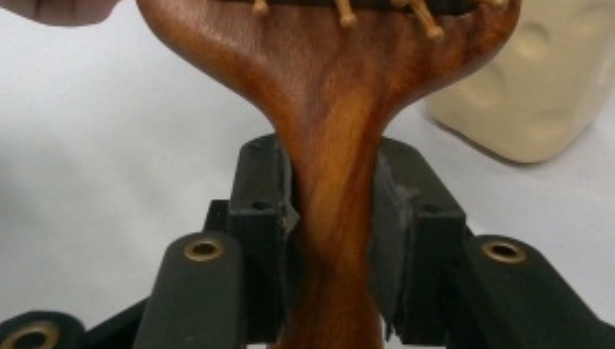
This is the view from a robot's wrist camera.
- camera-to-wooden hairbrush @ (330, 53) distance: 80 mm
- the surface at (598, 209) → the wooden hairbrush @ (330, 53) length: 223 mm
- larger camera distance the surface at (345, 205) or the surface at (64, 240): The surface at (64, 240)
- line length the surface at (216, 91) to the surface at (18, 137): 132 mm
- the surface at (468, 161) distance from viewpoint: 274 mm
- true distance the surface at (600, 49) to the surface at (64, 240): 270 mm
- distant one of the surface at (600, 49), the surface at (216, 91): The surface at (216, 91)
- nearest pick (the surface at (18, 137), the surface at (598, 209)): The surface at (598, 209)
